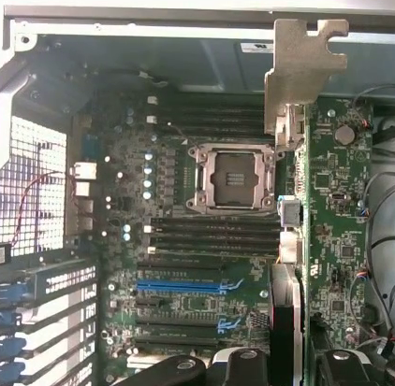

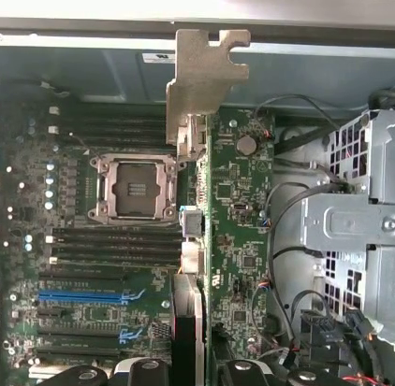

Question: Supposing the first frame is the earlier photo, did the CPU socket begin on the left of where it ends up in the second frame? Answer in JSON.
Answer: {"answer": "no"}

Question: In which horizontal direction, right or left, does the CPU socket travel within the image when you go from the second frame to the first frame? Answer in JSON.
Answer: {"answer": "right"}

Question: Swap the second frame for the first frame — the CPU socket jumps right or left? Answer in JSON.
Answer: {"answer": "right"}

